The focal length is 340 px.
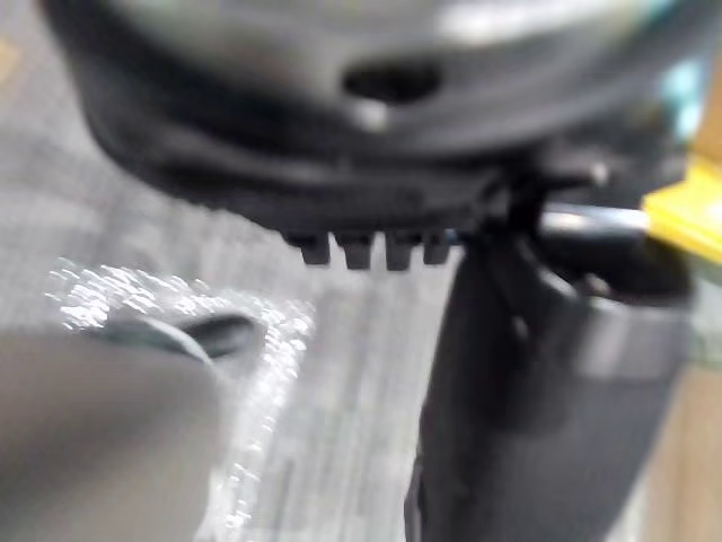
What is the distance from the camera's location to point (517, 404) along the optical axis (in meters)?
0.062

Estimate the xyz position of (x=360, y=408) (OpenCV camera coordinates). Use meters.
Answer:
(-0.031, 0.234, 0.656)

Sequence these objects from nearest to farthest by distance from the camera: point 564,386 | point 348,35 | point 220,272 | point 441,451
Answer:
point 348,35, point 564,386, point 441,451, point 220,272

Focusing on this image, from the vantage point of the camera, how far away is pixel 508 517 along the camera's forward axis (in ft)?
0.240

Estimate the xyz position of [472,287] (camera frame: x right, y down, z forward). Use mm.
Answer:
(19, 0, 67)

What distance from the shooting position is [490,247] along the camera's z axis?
2.43 inches

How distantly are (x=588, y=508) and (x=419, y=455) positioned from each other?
4.5 cm

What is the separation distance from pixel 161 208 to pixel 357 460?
568 mm

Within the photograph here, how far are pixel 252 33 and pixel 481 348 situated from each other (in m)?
0.059

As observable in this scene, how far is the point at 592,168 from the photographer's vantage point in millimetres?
50

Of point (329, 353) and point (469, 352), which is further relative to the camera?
point (329, 353)

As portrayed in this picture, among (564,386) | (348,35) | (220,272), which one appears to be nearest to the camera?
(348,35)

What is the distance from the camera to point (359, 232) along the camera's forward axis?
6.9cm

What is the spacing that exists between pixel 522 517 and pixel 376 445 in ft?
2.138

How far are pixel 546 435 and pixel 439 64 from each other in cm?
6.2

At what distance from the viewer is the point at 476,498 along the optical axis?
7.6cm

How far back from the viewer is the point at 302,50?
0.125ft

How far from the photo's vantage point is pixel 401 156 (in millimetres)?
47

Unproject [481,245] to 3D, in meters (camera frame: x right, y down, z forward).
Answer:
(0.020, -0.008, 0.064)

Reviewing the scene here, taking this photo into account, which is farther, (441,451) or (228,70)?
(441,451)

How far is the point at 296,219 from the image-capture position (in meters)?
0.062
